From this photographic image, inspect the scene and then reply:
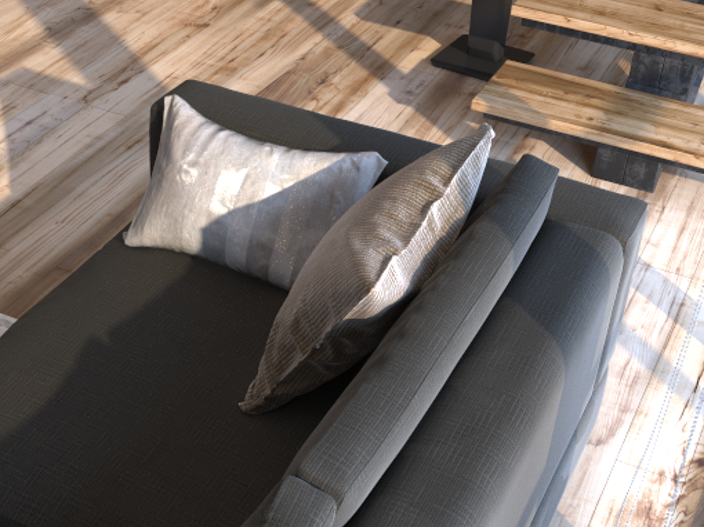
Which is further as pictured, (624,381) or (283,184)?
(624,381)

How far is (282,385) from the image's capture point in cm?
200

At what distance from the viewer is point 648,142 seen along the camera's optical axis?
331 cm

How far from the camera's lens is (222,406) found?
204cm

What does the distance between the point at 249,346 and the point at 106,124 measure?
1.61 metres

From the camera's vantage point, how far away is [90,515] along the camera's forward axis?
1835mm

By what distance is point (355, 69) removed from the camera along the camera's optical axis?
3998mm

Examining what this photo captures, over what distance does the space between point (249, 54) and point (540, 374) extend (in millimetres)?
2443

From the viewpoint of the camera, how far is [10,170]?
334 cm

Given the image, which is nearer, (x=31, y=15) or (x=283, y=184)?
(x=283, y=184)

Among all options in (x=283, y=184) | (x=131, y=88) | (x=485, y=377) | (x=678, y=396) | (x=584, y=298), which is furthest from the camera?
(x=131, y=88)

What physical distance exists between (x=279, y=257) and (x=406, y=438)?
70cm

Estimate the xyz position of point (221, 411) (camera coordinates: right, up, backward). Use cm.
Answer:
(-22, -25, -203)

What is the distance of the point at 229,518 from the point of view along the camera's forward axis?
1846 millimetres

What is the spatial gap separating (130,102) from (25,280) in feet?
3.15

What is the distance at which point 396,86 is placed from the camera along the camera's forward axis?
12.8 feet

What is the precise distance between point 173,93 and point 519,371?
1052 millimetres

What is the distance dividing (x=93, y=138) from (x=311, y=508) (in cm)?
229

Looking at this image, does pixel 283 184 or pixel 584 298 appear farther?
pixel 283 184

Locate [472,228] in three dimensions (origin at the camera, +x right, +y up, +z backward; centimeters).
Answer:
(19, 6, -197)

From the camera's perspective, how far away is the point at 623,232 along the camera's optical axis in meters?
2.19

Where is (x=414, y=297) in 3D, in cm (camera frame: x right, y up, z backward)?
(10, -5, -190)

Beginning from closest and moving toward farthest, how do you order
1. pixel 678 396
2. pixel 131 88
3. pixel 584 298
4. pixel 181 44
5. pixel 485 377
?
pixel 485 377
pixel 584 298
pixel 678 396
pixel 131 88
pixel 181 44
